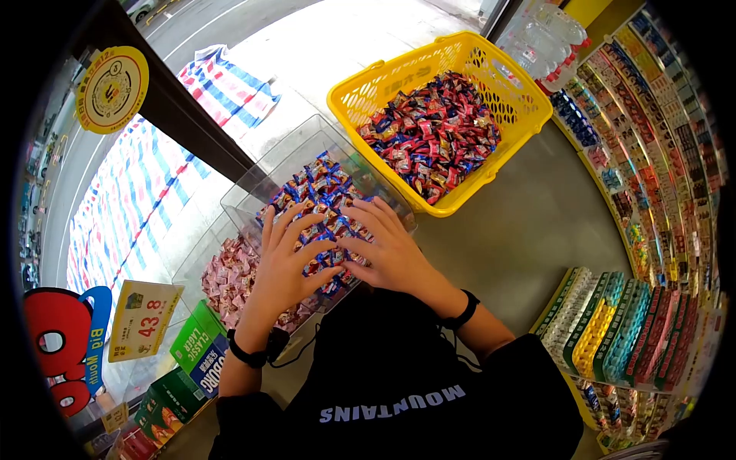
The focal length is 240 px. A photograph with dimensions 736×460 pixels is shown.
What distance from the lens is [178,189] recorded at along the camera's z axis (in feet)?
4.946

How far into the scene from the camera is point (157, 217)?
1497 mm

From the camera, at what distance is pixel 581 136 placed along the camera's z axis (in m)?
1.871

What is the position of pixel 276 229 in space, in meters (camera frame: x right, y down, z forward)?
(-0.138, -0.012, 0.303)

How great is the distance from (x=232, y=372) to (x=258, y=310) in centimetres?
13.2

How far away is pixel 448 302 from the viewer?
34.4cm

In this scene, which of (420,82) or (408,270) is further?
(420,82)

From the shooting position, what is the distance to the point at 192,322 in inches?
21.20

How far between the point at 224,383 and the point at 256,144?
5.899ft

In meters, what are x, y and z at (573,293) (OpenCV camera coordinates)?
(1.717, 0.479, 1.472)

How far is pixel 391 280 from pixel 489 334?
22.0 centimetres

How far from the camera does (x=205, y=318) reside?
0.523 meters

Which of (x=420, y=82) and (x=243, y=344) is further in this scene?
(x=420, y=82)

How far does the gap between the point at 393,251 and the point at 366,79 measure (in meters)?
0.336

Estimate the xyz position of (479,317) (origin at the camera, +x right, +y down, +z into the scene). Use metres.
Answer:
(0.179, 0.138, 0.367)

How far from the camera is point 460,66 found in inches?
20.53

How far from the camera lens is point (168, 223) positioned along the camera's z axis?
150.7 centimetres

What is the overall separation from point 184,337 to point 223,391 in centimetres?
44.6

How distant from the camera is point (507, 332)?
0.363 meters

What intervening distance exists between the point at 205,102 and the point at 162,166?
797 millimetres
